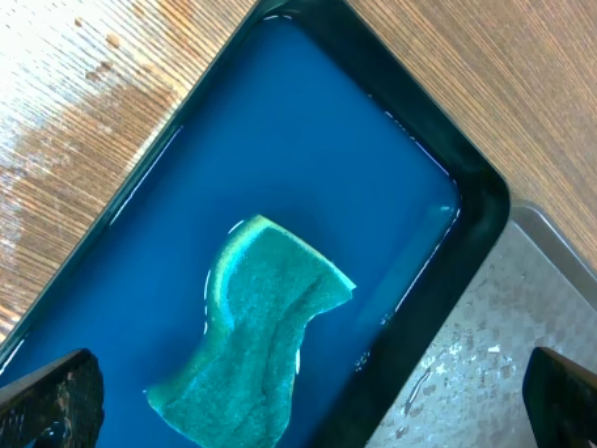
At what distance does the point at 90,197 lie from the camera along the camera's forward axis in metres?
0.205

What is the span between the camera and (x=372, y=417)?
24.5 cm

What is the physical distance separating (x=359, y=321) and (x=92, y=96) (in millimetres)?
192

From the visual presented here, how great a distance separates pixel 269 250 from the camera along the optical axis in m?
0.209

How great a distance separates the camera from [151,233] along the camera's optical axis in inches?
8.44

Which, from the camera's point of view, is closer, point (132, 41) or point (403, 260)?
point (132, 41)

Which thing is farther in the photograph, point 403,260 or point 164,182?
point 403,260

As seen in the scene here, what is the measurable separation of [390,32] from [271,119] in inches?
3.65

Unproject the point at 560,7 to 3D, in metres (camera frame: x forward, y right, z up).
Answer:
(0.294, 0.188, 0.155)

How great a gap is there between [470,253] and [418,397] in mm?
118

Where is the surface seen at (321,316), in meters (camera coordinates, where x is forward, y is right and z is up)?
(0.257, 0.014, -0.056)

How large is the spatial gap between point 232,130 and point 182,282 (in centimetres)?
8.3

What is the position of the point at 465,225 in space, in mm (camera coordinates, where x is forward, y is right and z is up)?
(268, 107, -1)

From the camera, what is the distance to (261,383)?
0.725ft

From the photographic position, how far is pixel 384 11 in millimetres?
244

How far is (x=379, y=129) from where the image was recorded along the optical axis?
24.8 cm

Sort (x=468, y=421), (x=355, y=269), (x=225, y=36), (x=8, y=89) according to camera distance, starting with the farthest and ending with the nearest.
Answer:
1. (x=468, y=421)
2. (x=355, y=269)
3. (x=225, y=36)
4. (x=8, y=89)

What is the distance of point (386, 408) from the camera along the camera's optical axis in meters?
0.241

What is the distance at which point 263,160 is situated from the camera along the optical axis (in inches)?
9.00

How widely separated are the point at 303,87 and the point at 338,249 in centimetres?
9.5

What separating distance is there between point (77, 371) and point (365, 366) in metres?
0.208

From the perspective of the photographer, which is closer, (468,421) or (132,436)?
(132,436)

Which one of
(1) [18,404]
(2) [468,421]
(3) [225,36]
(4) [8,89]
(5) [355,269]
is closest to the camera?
(1) [18,404]
